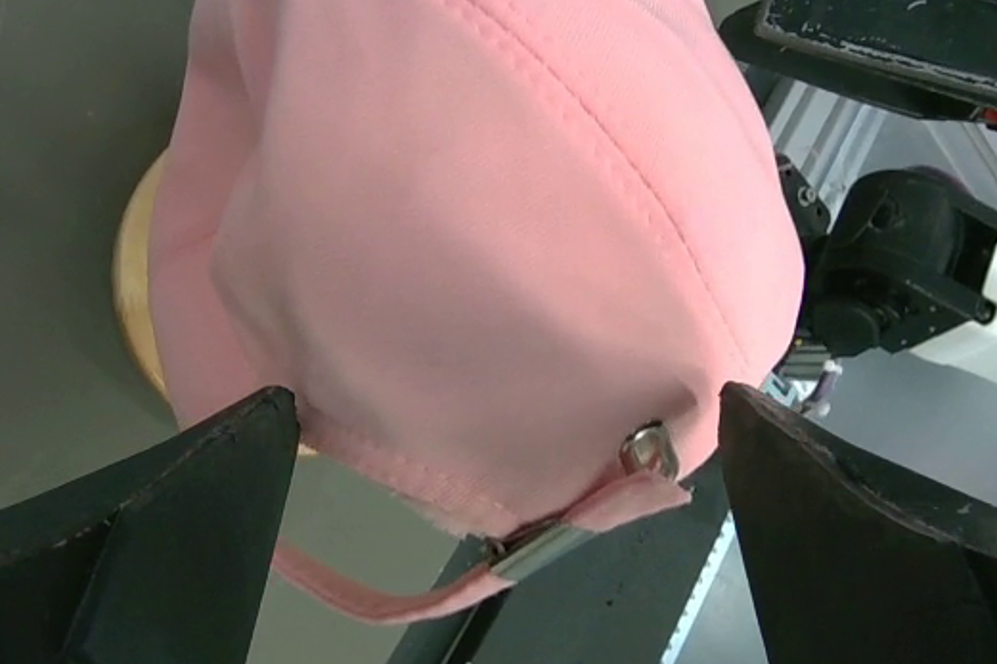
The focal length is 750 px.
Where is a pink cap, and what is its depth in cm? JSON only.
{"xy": [471, 211], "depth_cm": 13.3}
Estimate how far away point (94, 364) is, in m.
0.296
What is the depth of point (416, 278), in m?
0.135
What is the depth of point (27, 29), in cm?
28.9
